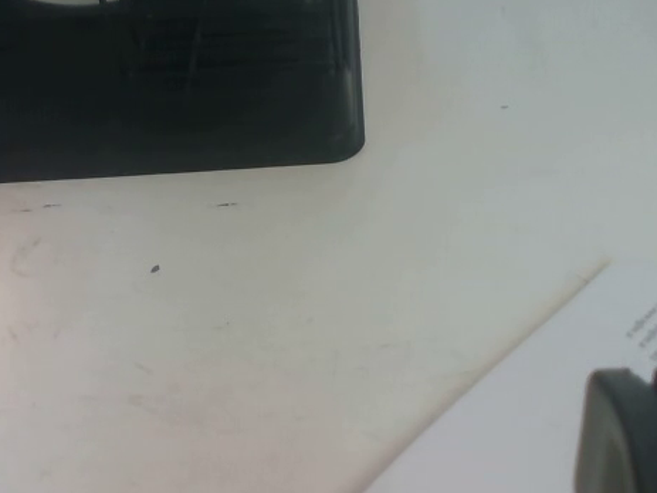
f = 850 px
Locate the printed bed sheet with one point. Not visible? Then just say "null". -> null
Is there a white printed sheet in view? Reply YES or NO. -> YES
